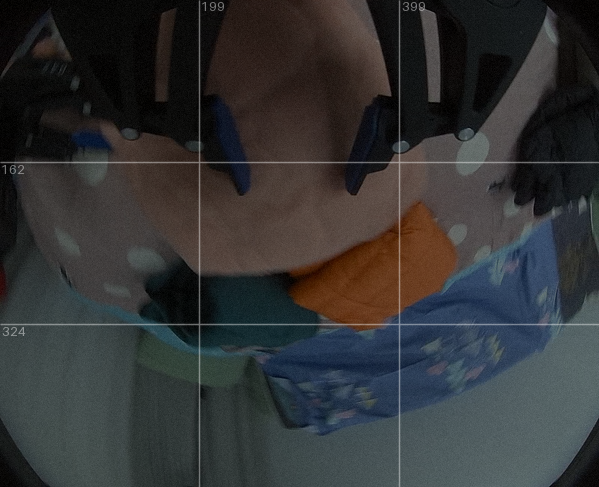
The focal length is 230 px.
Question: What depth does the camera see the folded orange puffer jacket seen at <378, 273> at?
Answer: 11.2 inches

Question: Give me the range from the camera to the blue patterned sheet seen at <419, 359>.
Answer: 29.8 inches

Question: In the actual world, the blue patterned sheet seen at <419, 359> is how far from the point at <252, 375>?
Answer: 34.3 inches

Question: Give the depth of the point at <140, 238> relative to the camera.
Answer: 10.7 inches

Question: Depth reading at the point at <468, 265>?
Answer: 22.6 inches

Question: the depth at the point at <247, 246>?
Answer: 6.3 inches

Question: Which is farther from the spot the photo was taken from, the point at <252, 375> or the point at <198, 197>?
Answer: the point at <252, 375>

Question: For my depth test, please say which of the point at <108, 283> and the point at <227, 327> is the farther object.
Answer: the point at <108, 283>

